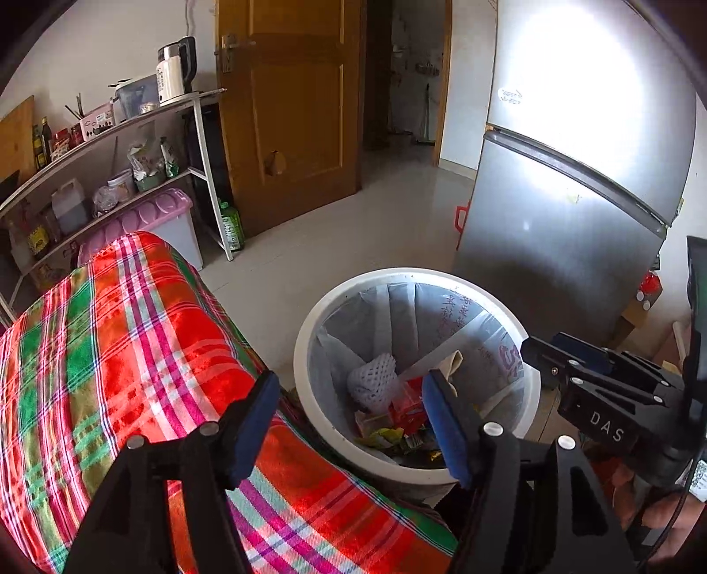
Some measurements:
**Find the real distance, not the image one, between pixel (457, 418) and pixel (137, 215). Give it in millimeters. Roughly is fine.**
1216 mm

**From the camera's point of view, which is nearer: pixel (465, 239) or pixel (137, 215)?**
Pixel (465, 239)

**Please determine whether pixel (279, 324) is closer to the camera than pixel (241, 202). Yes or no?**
Yes

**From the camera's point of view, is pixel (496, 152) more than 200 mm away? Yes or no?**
Yes

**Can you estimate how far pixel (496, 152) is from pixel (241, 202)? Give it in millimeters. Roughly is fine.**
1017 mm

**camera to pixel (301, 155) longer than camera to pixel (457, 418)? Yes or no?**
Yes

